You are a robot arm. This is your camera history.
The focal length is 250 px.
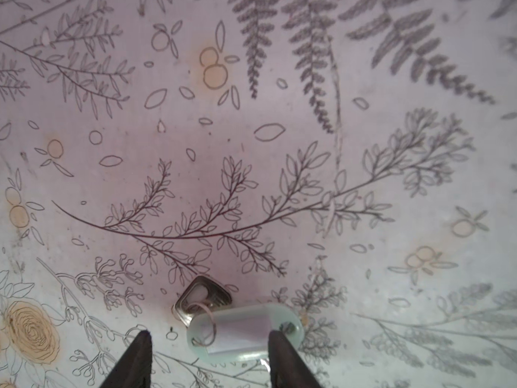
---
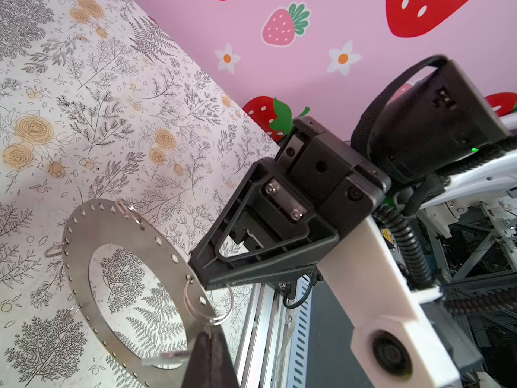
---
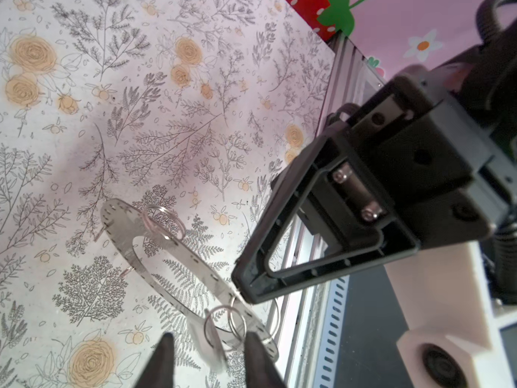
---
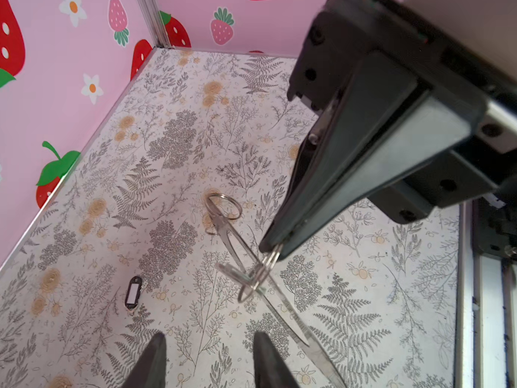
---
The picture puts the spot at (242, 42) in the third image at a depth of 0.405 meters.
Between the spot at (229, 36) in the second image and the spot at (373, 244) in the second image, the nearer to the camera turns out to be the spot at (373, 244) in the second image.
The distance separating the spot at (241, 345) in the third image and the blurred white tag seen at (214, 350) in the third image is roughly 0.040 meters.
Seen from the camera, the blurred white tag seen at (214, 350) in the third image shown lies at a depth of 0.269 meters.
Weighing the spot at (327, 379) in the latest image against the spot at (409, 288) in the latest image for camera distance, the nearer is the spot at (327, 379) in the latest image.
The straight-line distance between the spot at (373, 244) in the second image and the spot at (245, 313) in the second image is 0.273 meters.
